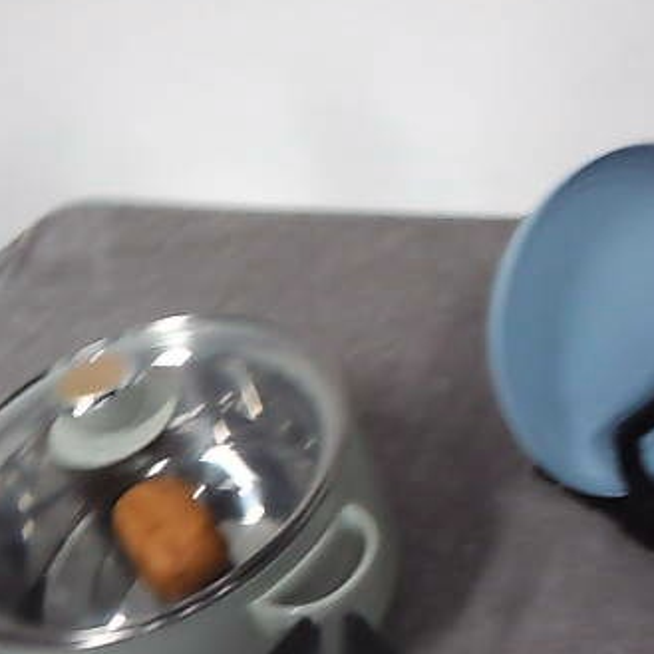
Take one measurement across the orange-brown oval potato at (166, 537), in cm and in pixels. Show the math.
Real span ~ 5.0 cm
Edge pixels: (131, 558), (208, 513)
Span in the image = sqrt((208 - 131)**2 + (558 - 513)**2) = 89 px
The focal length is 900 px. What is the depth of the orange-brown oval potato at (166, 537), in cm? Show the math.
Distance = focal length * real span / span in the image = 900 * 5.0 / 89 = 50.6 cm
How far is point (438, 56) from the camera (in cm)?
75.6
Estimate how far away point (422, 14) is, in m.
0.735
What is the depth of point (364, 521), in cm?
44.4
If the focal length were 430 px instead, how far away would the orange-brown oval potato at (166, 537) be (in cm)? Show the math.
Distance = focal length * real span / span in the image = 430 * 5.0 / 89 = 24.2 cm
